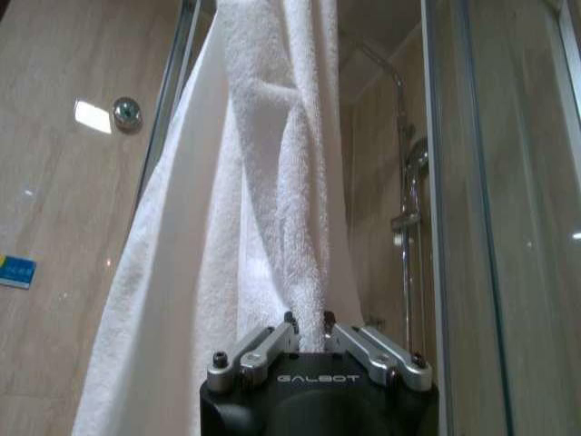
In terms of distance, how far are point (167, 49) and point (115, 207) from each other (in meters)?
0.516

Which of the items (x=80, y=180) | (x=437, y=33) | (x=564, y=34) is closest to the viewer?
(x=437, y=33)

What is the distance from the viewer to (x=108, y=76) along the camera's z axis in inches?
40.68

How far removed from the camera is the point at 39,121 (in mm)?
916

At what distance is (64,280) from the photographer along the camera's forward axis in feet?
2.780

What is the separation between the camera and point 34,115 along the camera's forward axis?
91.4 cm

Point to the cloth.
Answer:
[300,226]

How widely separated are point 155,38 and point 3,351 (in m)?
0.892

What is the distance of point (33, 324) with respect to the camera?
2.615ft

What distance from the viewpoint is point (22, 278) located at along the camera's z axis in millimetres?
811

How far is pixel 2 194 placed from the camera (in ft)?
2.742

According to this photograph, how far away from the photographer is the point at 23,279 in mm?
810

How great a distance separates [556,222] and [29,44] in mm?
1500

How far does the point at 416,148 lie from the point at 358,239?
35.6 centimetres

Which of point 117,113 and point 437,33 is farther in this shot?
point 117,113

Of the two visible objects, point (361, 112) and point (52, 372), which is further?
point (361, 112)

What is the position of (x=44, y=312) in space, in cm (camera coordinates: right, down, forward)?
(-69.5, 18.7, 81.2)

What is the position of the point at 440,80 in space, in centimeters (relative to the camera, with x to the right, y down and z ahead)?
(24.2, -17.7, 49.9)
